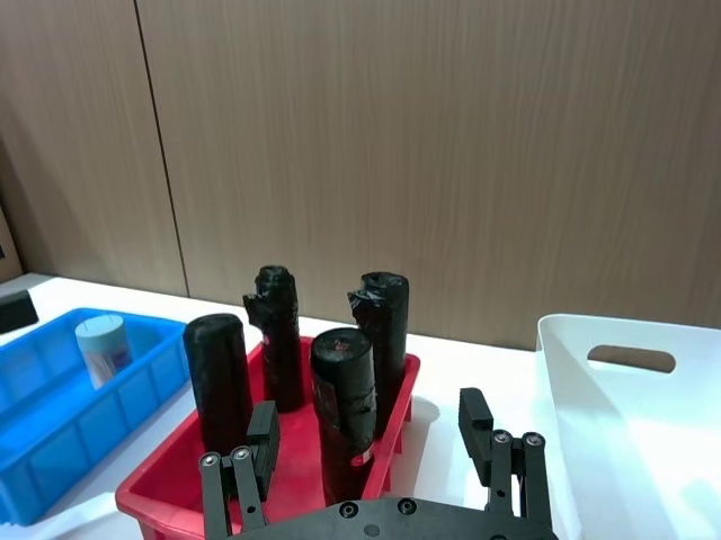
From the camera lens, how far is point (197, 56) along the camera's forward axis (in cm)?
60.2

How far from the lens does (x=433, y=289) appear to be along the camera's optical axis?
0.612 meters

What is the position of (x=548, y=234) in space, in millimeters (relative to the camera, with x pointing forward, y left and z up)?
(532, -228, 43)

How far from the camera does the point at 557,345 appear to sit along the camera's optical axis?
44.9 cm

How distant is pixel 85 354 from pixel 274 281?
0.250m

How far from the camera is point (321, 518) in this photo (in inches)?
4.03

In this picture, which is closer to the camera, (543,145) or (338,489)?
(338,489)

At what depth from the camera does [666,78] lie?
43.4 centimetres

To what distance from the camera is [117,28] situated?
62.4 centimetres

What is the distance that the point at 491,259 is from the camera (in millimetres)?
567

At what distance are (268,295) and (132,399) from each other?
0.185m

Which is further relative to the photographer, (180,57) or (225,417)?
(180,57)

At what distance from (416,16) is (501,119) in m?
0.150

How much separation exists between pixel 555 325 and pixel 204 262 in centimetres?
54.2

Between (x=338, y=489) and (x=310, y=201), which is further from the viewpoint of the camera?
(x=310, y=201)

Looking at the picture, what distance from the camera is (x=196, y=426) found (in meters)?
0.376

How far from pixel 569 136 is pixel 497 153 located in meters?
0.077

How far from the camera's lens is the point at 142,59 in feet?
2.067

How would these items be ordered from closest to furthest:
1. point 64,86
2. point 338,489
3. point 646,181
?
point 338,489, point 646,181, point 64,86

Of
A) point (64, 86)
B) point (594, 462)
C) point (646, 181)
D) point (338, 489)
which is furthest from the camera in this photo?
point (64, 86)

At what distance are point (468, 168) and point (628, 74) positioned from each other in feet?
0.600

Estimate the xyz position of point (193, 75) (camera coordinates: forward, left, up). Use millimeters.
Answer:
(616, 231, 273)

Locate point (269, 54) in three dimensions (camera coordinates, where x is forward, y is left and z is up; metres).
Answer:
(0.568, 0.114, 0.279)
